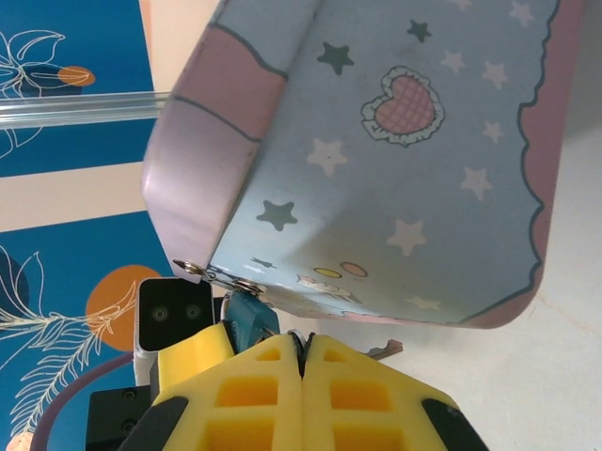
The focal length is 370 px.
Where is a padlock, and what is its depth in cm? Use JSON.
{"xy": [248, 319], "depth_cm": 11.9}
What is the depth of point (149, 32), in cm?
61.8
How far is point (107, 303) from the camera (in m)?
0.692
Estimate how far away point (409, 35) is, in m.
0.073
